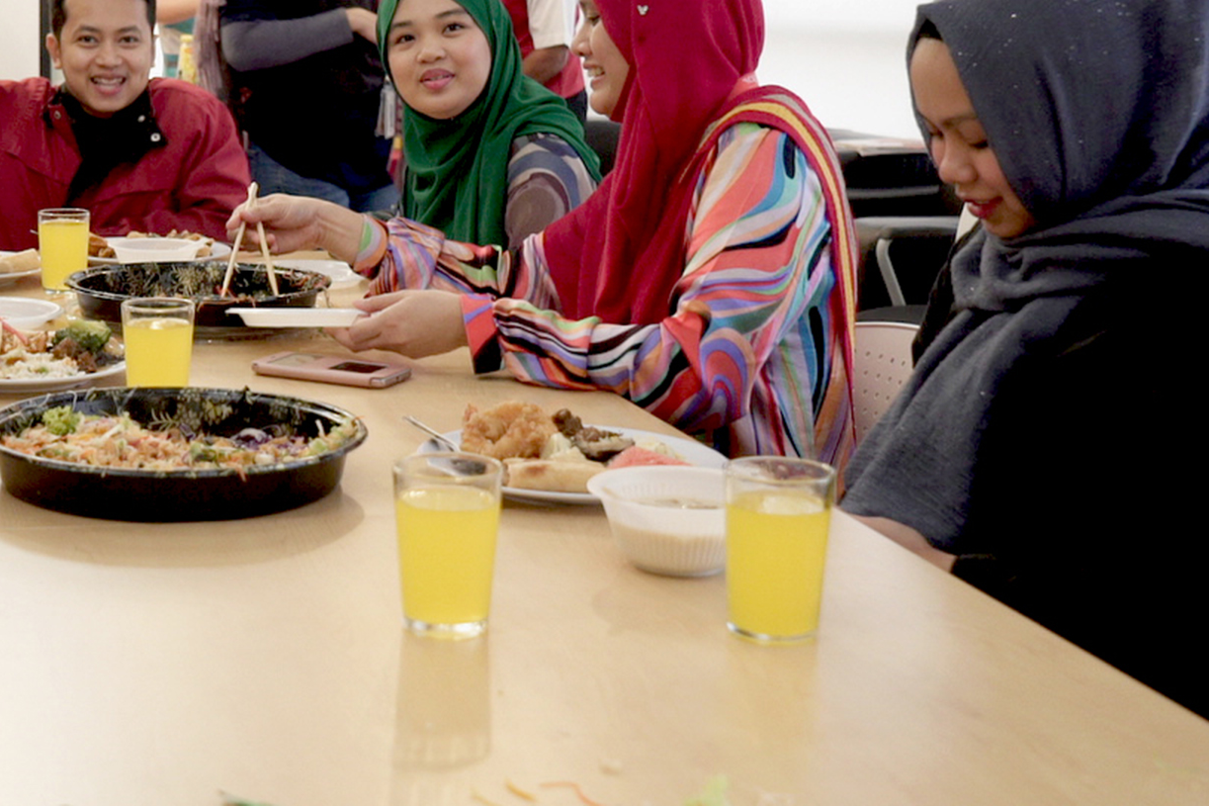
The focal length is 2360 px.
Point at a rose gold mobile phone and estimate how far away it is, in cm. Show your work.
Location: (332, 369)
Edges: (252, 366), (410, 375)
Size in the image = sqrt((410 - 252)^2 + (375 - 366)^2) = 158 px
Actual size: about 14.1 cm
Depth = focal length * actual size / size in the image = 2360 * 14.1 / 158 = 210.6 cm
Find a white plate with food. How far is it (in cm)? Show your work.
Location: (586, 496)
Edges: (416, 451), (727, 459)
Size in the image = sqrt((727 - 416)^2 + (459 - 451)^2) = 311 px
Actual size: about 24.0 cm
Depth = focal length * actual size / size in the image = 2360 * 24.0 / 311 = 182.1 cm
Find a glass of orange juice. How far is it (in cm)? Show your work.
Location: (446, 542)
Edges: (446, 453), (446, 637)
Size in the image = 637 - 453 = 184 px
Actual size: about 11.6 cm
Depth = focal length * actual size / size in the image = 2360 * 11.6 / 184 = 148.8 cm
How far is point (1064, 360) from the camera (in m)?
1.821
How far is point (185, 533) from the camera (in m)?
1.664
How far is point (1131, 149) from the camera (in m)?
1.888
